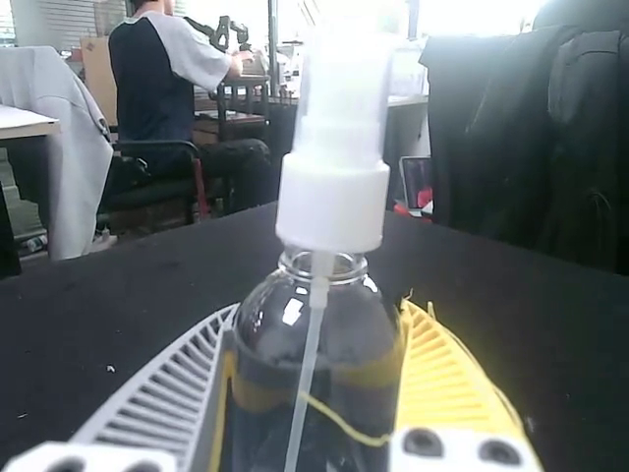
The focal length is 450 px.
1. Pixel (314, 450) and pixel (126, 356): how much farther off is the second one, in centimeters? Digits only.
15.1
2. How far is pixel (172, 200) to pixel (502, 350), in centimeters? Digits only.
146.5
3. Is pixel (502, 350) set back farther from the camera than pixel (172, 200)? (Y/N)
N
